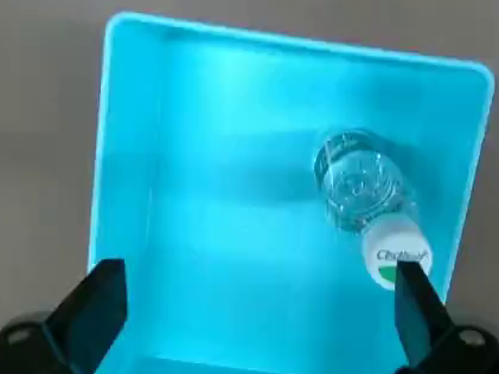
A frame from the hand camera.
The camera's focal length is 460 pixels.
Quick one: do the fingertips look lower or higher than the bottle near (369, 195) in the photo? The fingertips are lower in the photo.
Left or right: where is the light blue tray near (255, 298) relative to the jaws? Left, no doubt.
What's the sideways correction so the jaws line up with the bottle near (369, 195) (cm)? Best guess: 5.8 cm right.
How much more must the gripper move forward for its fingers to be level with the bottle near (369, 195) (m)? 0.137 m or so.
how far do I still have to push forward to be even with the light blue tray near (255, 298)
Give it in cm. 24.1 cm ahead.
